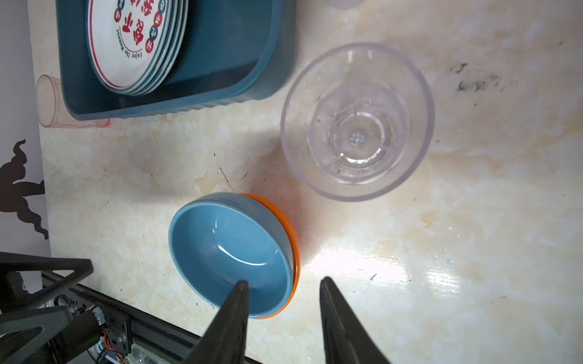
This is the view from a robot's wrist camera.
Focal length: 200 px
[request] Which of the orange bowl at (x=282, y=220) and the top plate at (x=126, y=24) is the closer one to the gripper's fingertips?
[reply] the orange bowl
[request] Name the object, the dark teal plastic bin at (x=233, y=63) or the blue bowl at (x=227, y=237), that is closer to the gripper's fingertips.
[reply] the blue bowl
